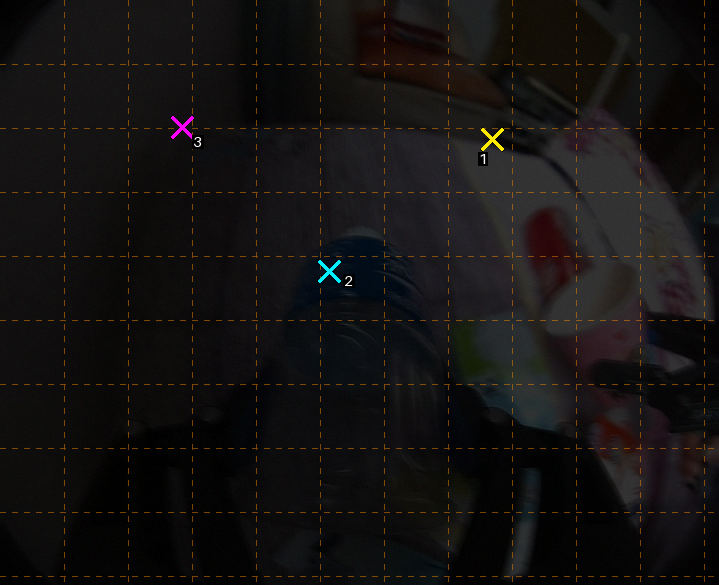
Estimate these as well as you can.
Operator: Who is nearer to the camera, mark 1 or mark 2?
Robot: mark 2
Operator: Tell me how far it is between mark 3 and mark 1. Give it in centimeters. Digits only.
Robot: 144.8
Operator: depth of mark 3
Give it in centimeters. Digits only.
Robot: 35.4
